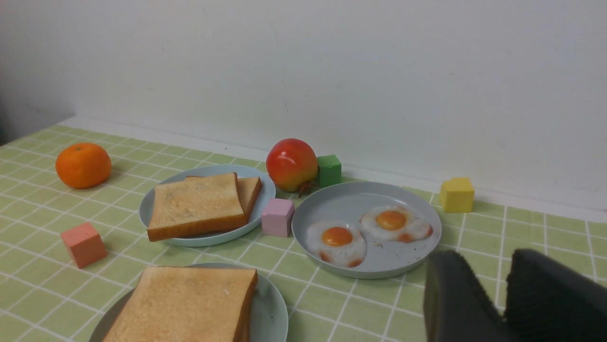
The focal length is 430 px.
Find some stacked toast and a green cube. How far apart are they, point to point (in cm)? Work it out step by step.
Stacked toast: at (182, 304), depth ≈ 40.3 cm
Green cube: at (328, 170), depth ≈ 63.7 cm
Difference across the image ≈ 19.4 cm
Depth difference = 63.7 − 40.3 = 23.4 cm
Total distance = √(difference across the image² + depth difference²) = √(19.4² + 23.4²) = 30.4 cm
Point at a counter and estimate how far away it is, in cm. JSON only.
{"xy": [546, 237], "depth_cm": 52.8}
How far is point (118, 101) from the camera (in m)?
0.86
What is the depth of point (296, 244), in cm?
53.8
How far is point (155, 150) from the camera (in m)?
0.78
